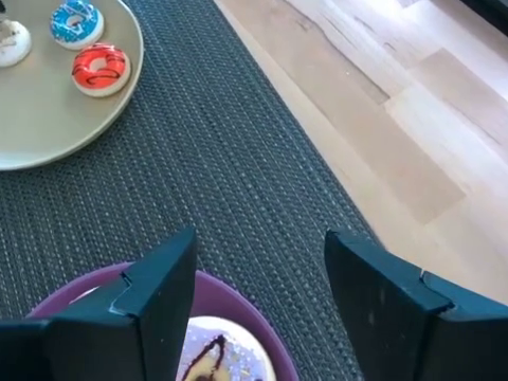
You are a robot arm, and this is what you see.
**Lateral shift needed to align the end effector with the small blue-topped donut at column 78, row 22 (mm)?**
152 millimeters to the left.

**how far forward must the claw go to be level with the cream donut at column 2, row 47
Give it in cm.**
About 24.2 centimeters along the axis.

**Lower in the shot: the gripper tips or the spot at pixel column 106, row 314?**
The spot at pixel column 106, row 314 is lower in the shot.

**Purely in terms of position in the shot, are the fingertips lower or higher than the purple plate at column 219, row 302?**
In the shot, the fingertips appear higher than the purple plate at column 219, row 302.

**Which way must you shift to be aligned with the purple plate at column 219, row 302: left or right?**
Confirmed: left.

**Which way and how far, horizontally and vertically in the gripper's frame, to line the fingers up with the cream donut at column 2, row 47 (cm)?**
The sideways and vertical offset from the gripper's axis to the cream donut at column 2, row 47 is 22.2 centimeters to the left and 6.9 centimeters up.

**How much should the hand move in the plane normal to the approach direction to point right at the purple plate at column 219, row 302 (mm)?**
It's 20 millimeters to the left and 82 millimeters down in the gripper's frame.

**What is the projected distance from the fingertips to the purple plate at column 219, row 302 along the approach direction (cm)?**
7.9 centimeters from the fingertips.

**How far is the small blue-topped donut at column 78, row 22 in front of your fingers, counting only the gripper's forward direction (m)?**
Looks like 0.248 meters.

